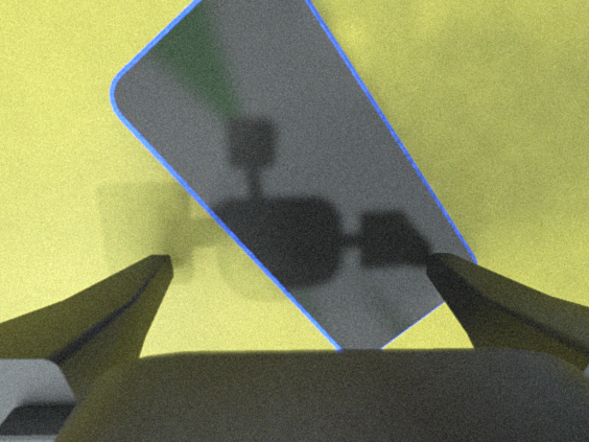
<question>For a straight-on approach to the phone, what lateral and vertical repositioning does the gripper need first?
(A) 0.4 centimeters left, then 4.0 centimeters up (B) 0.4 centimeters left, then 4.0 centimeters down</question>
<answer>(A) 0.4 centimeters left, then 4.0 centimeters up</answer>
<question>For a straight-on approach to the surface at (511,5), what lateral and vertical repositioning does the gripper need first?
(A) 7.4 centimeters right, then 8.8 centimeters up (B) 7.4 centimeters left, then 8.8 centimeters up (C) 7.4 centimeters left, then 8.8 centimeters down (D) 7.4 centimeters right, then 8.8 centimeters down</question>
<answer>(A) 7.4 centimeters right, then 8.8 centimeters up</answer>
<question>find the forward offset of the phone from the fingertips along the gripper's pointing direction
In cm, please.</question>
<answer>0.8 centimeters</answer>
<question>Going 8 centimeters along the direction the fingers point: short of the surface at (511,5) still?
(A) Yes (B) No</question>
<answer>(B) No</answer>
